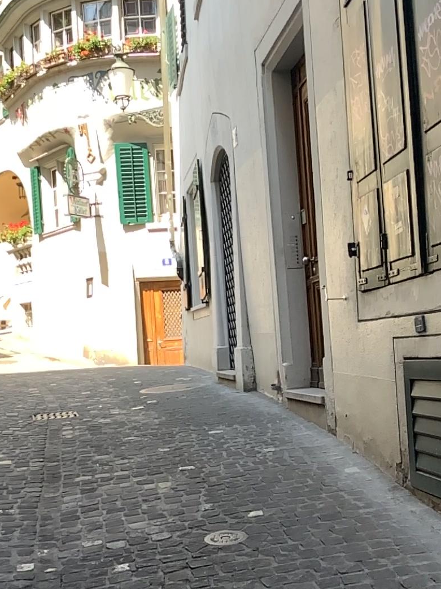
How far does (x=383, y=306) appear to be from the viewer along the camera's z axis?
15.1ft

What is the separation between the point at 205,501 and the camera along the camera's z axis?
444 cm

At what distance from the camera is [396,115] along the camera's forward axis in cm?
420

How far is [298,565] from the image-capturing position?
349 cm

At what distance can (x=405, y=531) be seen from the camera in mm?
3771

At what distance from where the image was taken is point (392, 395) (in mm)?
4584

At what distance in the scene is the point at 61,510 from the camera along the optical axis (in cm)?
452

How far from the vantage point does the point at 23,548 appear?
156 inches
